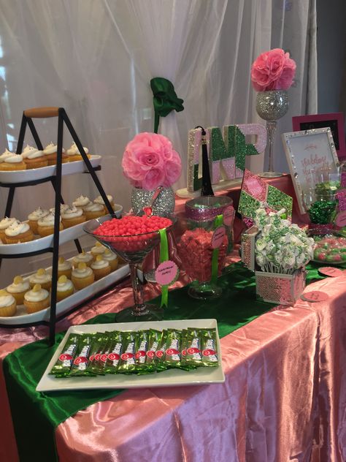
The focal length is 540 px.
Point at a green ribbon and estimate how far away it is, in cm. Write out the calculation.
Pixel: (163, 259)
Edge pixels: (163, 228), (164, 305)
Span in pixels = √((164 - 163)² + (305 - 228)²) = 77 px
Physical span ≈ 17.6 cm
Distance = focal length × physical span / span in pixels = 540 × 17.6 / 77 = 123.4 cm
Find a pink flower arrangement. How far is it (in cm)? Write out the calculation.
Pixel: (151, 161)
Edge pixels: (126, 145), (177, 178)
Span in pixels = √((177 - 126)² + (178 - 145)²) = 61 px
Physical span ≈ 15.8 cm
Distance = focal length × physical span / span in pixels = 540 × 15.8 / 61 = 139.9 cm
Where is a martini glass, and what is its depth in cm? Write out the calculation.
Pixel: (134, 260)
Edge pixels: (110, 216), (147, 320)
Span in pixels = √((147 - 110)² + (320 - 216)²) = 110 px
Physical span ≈ 25.4 cm
Distance = focal length × physical span / span in pixels = 540 × 25.4 / 110 = 124.7 cm
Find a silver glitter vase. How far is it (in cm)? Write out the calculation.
Pixel: (271, 115)
Edge pixels: (270, 178), (272, 90)
Span in pixels = √((272 - 270)² + (178 - 90)²) = 88 px
Physical span ≈ 29.6 cm
Distance = focal length × physical span / span in pixels = 540 × 29.6 / 88 = 181.6 cm
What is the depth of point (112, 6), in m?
1.794
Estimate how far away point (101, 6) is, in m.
1.778
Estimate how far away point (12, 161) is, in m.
1.214
